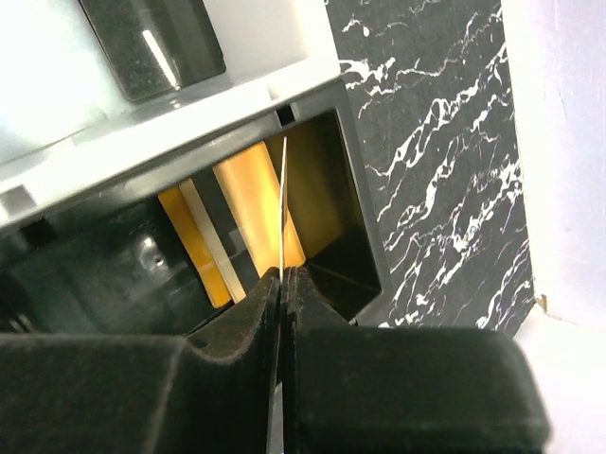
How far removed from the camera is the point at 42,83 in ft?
0.507

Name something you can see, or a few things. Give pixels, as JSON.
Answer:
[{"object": "thin card", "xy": [283, 203]}]

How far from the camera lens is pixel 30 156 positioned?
153 mm

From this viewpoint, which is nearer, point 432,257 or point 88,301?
point 88,301

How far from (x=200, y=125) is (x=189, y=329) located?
0.134m

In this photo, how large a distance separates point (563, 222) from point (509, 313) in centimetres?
14.3

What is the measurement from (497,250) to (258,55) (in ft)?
1.320

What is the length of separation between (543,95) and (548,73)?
0.025 metres

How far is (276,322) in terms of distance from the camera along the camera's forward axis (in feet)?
0.292

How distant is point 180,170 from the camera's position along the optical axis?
0.400 ft

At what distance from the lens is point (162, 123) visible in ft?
0.382

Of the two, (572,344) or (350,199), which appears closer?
(350,199)

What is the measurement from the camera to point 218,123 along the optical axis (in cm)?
12.8

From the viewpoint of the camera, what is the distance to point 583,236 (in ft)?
1.581

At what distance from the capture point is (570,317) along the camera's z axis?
58.0 cm

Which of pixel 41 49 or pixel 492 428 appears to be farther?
pixel 41 49

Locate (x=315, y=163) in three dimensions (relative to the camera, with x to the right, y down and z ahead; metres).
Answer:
(0.006, -0.035, 0.195)

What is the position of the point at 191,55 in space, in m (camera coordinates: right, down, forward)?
(-0.057, -0.090, 0.189)
